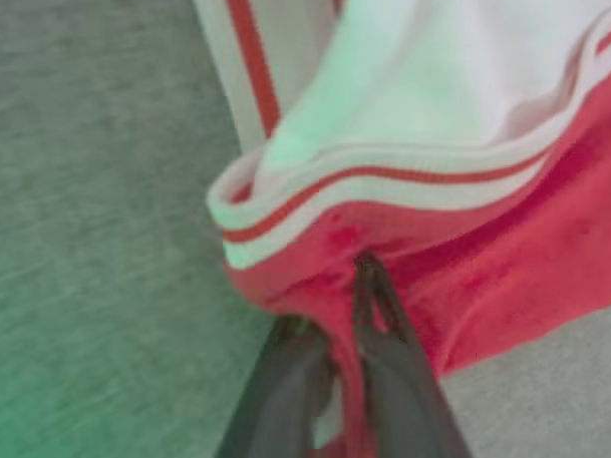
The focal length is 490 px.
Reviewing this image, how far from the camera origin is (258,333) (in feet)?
0.326

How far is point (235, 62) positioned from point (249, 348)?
2.14 inches

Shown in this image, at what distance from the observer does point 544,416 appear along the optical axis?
5.47 inches

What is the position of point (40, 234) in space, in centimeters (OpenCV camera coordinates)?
(-4.3, 0.1, 8.3)

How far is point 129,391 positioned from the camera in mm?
94

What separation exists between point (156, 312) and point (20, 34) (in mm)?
51

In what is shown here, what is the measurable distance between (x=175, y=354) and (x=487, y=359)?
7.5cm

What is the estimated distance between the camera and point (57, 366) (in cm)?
8.9

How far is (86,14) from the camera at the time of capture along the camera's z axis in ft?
0.258

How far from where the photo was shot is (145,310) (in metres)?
0.092

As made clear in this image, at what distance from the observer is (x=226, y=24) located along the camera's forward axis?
85mm

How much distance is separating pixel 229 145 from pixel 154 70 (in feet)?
0.059

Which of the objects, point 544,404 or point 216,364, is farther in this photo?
point 544,404

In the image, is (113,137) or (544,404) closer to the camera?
(113,137)

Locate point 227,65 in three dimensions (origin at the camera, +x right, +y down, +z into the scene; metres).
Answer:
(-0.014, -0.029, 0.087)

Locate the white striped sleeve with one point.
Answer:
[472,41]

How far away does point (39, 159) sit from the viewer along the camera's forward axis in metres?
0.081
